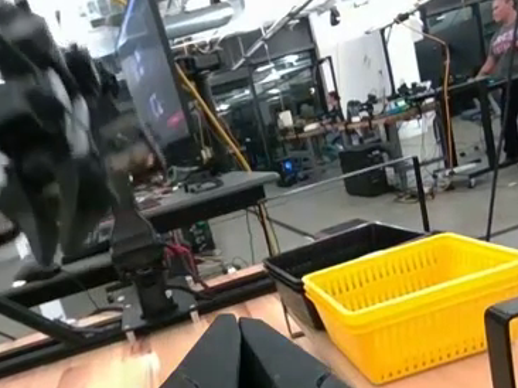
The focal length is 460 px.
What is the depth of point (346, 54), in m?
4.304
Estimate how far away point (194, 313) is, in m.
0.742
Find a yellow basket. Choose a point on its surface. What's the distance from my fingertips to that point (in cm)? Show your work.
Where the fingertips would meet: pixel (242, 329), depth ≈ 10.9 cm
Yellow basket: pixel (425, 315), depth ≈ 38.2 cm
Forward = object depth - fingertip depth = 38.2 - 10.9 = 27.3 cm
Right of the fingertips ≈ 18.0 cm
Down from the fingertips ≈ 3.5 cm
Distance = sqrt(forward^2 + right^2 + down^2) = sqrt(27.3^2 + 18.0^2 + 3.5^2) = 32.9 cm
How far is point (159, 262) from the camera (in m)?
0.742
